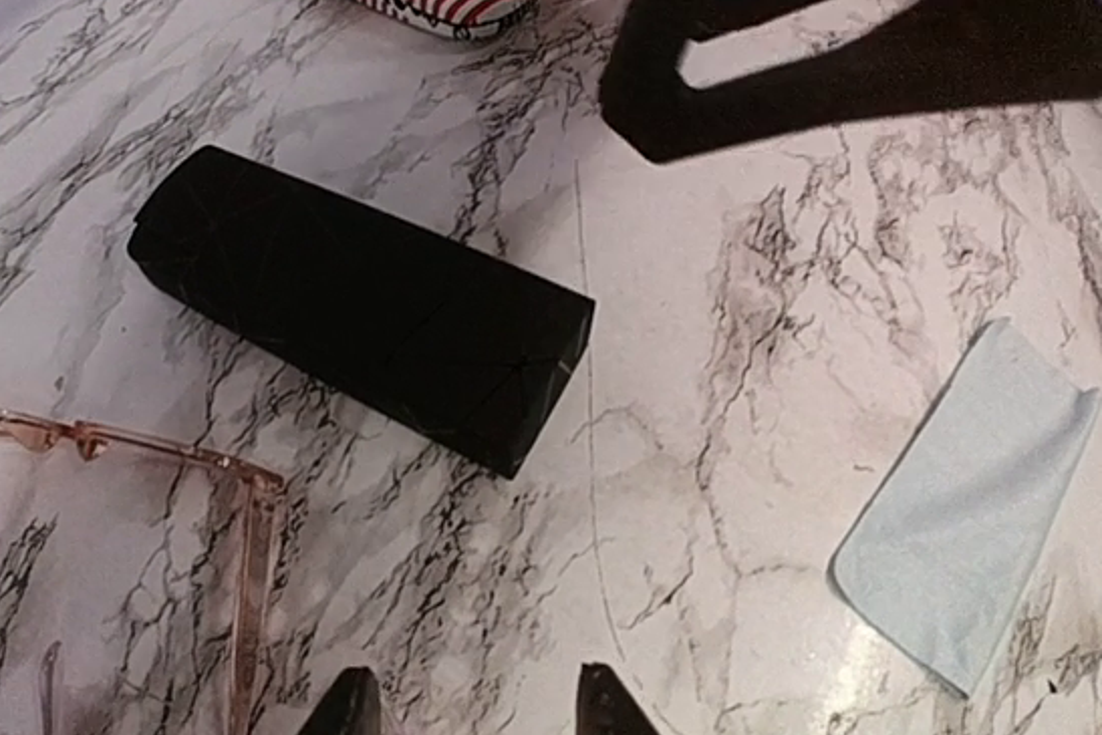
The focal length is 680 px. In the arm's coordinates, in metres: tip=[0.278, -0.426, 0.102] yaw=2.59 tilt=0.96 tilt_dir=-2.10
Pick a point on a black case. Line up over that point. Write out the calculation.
Black case: at (450, 339)
Going straight down, the gripper lands at: (489, 700)
Offset right in the picture ≈ -0.009 m
Offset up in the picture ≈ 0.100 m
Picture right, in the arm's axes = (cos(yaw), sin(yaw)) = (cos(2.59), sin(2.59)) = (-0.852, 0.524)
Picture up, in the arm's axes = (-sin(yaw), cos(yaw)) = (-0.524, -0.852)
Move = offset right × picture right + offset up × picture up = -0.009 × (-0.852, 0.524) + 0.100 × (-0.524, -0.852) = (-0.045, -0.090) m
Goal = tip + move = (0.278, -0.426) + (-0.045, -0.090) = (0.233, -0.516) m
Distance to move = √((-0.045)² + (-0.090)²) = 0.101 m
Lined up before moving (within 0.02 m)? 0.101 ≥ 0.02, so no
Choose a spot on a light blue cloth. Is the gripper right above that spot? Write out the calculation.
Light blue cloth: at (933, 564)
Going straight down, the gripper lands at: (489, 700)
Offset right in the picture ≈ 0.146 m
Offset up in the picture ≈ 0.025 m
Picture right, in the arm's axes = (cos(yaw), sin(yaw)) = (cos(2.59), sin(2.59)) = (-0.852, 0.524)
Picture up, in the arm's axes = (-sin(yaw), cos(yaw)) = (-0.524, -0.852)
Move = offset right × picture right + offset up × picture up = 0.146 × (-0.852, 0.524) + 0.025 × (-0.524, -0.852) = (-0.137, 0.055) m
Goal = tip + move = (0.278, -0.426) + (-0.137, 0.055) = (0.141, -0.371) m
Distance to move = √((-0.137)² + 0.055²) = 0.148 m
Lined up (within 0.02 m)? 0.148 ≥ 0.02, so no
